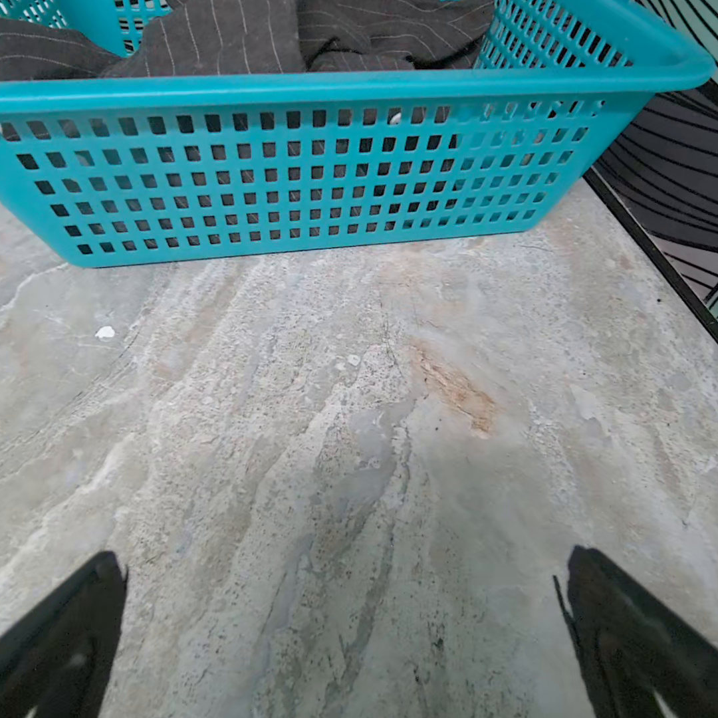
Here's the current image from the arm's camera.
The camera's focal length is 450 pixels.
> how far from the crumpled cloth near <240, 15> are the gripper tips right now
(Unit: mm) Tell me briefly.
The gap is 233 mm.
